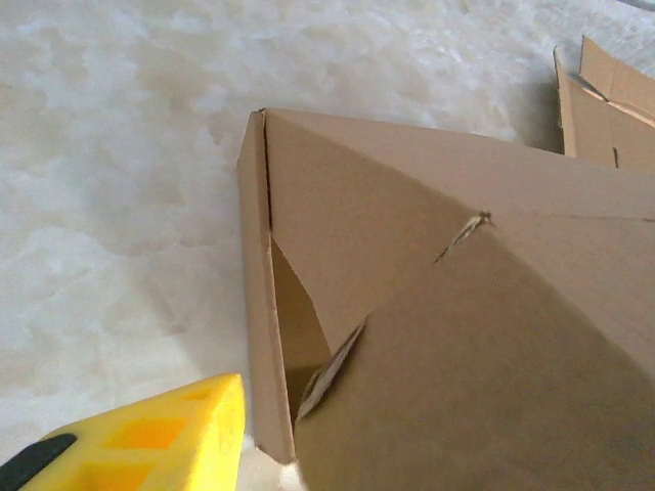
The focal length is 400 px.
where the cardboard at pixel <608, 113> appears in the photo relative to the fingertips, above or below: above
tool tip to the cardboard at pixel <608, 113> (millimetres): 444
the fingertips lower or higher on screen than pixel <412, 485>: higher
